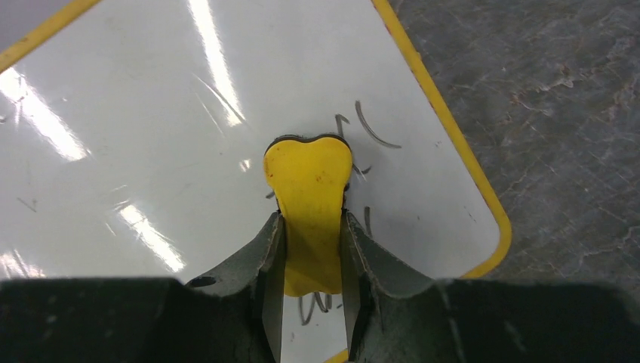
Question: Judging from the image, how far is the eraser located at (308, 181) from point (557, 227)? No need to be exact. Don't use digits.
Answer: Fifteen centimetres.

Question: what depth is the eraser located at (308, 181) at
No need to be exact. Don't use digits.
Answer: Thirteen centimetres.

Question: Please tell me the depth of point (607, 241) as seen from the camera. No need to be exact. Don't use digits.
Answer: Seventeen centimetres.

Question: Please estimate how far point (223, 26) lies from the board located at (173, 128). No need to be exact. Don't use digits.
Answer: Five centimetres.

Question: Could you tell me how far apart point (560, 275) and point (459, 334) really are? No need to be exact. Don't use digits.
Answer: Nineteen centimetres.

Question: Tell me the distance between the camera and the board located at (173, 128). No need to be exact. Don't use digits.
Answer: Sixteen centimetres.

